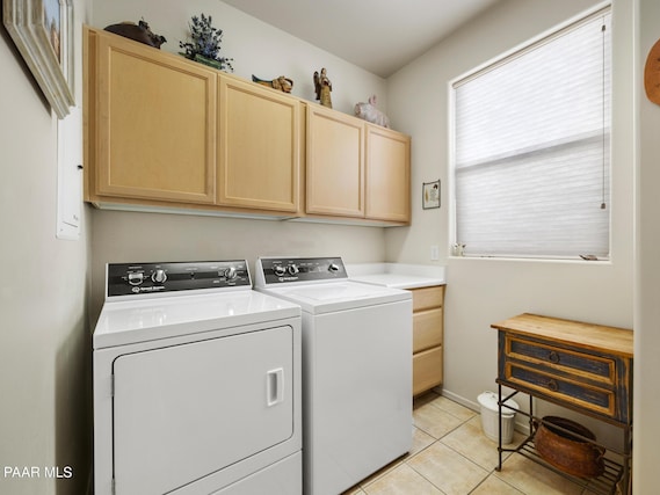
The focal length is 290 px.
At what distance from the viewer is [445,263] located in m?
2.41

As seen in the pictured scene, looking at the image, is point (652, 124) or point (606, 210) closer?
point (652, 124)

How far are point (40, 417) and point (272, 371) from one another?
2.38ft

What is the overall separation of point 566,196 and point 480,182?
0.57 m

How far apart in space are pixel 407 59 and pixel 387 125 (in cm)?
62

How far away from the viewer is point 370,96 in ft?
9.28

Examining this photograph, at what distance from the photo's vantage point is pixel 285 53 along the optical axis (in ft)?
7.58

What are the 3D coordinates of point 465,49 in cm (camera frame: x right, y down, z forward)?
(107, -156, 226)

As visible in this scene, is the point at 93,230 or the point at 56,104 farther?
the point at 93,230

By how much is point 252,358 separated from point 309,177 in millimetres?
1291

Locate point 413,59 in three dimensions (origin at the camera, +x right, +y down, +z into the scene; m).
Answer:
(0.77, -1.73, 2.65)

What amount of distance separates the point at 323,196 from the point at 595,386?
5.93 feet

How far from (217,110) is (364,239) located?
169cm

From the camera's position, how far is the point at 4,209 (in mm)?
517

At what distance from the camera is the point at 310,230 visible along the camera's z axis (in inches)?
96.0

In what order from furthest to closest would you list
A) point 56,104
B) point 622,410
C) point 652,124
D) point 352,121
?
point 352,121 > point 622,410 > point 652,124 > point 56,104

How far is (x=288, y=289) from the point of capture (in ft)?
6.22

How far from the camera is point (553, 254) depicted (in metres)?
1.87

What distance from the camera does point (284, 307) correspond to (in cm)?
132

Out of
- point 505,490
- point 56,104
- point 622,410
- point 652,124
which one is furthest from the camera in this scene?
point 505,490

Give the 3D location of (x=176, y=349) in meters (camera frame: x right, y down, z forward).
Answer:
(-0.56, 0.37, 1.04)

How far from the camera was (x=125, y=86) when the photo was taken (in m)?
1.42

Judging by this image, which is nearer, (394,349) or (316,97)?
(394,349)
